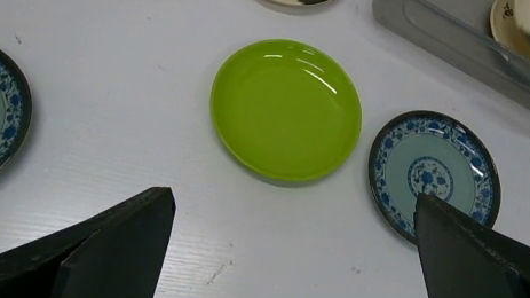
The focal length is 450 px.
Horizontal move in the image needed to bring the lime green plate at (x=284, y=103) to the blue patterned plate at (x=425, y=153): right.
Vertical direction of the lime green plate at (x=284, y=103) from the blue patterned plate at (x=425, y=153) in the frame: up
